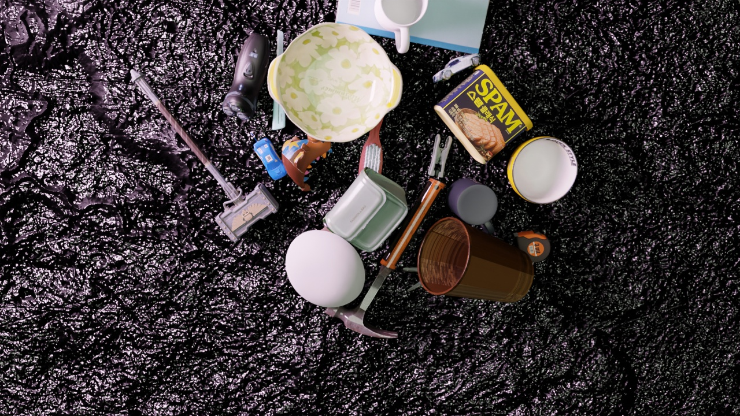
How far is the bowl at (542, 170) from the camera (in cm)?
94.2
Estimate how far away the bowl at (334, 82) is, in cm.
88.5
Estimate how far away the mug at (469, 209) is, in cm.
94.1
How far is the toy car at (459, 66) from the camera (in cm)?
90.7
